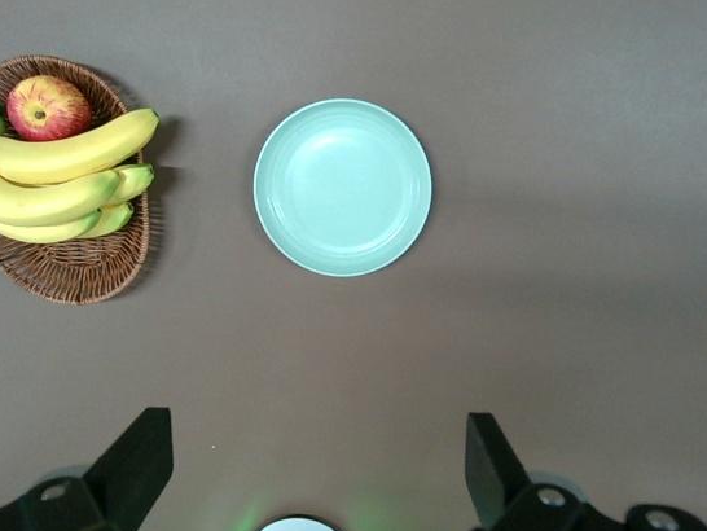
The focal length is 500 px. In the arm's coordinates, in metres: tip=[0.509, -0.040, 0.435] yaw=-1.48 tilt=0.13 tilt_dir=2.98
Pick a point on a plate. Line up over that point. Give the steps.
Plate: pixel (343, 187)
Where the gripper would land: (353, 226)
Error right in the image ~ -0.011 m
Error up in the image ~ 0.046 m
Image right, in the arm's axes = (cos(yaw), sin(yaw)) = (cos(-1.48), sin(-1.48)) = (0.091, -0.996)
Image up, in the arm's axes = (-sin(yaw), cos(yaw)) = (0.996, 0.091)
Move = error right * image right + error up * image up = -0.011 * (0.091, -0.996) + 0.046 * (0.996, 0.091) = (0.045, 0.015) m
Target = tip + move = (0.509, -0.040) + (0.045, 0.015) = (0.554, -0.025) m
Distance to move = sqrt(0.045**2 + 0.015**2) = 0.047 m
Lined up before the move (within 0.02 m)? 0.047 >= 0.02, so no
